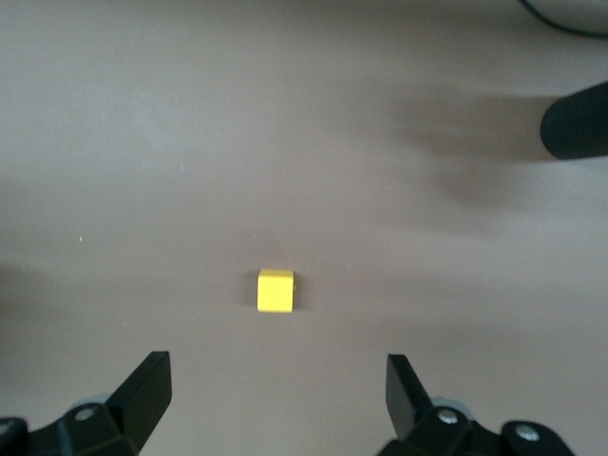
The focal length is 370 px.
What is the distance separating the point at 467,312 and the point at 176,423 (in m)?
0.50

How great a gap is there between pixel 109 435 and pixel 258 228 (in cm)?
46.5

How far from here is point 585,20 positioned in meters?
0.53

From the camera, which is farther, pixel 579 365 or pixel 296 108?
pixel 579 365

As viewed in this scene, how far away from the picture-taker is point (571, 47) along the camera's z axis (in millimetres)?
533

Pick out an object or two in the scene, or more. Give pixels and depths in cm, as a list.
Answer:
- block [275,291]: 52.1 cm

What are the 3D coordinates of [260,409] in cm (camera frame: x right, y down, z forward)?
(-7.4, 29.4, 59.5)

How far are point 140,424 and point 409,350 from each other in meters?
0.53

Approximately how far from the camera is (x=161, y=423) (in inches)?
23.49

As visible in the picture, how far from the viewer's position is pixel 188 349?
582 millimetres

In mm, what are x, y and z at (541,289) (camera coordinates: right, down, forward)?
(371, 94, 574)

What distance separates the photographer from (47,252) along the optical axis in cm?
56.3

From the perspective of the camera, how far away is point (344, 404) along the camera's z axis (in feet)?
1.95

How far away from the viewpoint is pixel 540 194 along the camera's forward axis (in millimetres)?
556

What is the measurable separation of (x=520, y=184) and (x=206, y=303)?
51.5 cm

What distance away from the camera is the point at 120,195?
55.3cm
